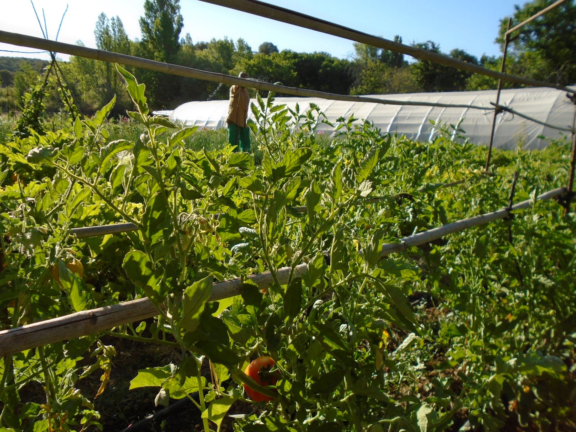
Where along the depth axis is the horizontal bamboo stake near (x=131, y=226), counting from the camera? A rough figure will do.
~344 cm.
